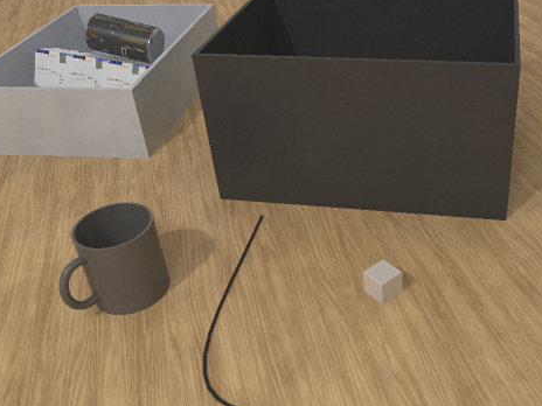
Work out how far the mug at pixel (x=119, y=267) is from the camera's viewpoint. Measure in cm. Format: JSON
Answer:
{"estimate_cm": 73.4}
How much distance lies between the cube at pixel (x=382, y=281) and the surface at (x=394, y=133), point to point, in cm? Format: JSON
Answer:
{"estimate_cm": 19.5}
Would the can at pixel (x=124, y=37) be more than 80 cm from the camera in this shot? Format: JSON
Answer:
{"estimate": true}
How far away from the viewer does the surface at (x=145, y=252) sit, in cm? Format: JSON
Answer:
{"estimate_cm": 74.4}
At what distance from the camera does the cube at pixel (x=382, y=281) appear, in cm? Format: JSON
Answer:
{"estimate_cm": 71.1}
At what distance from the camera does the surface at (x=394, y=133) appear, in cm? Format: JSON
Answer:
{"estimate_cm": 79.3}
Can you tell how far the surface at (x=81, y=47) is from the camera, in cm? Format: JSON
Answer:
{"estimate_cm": 140.3}
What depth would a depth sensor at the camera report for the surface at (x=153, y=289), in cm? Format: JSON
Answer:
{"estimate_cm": 77.2}
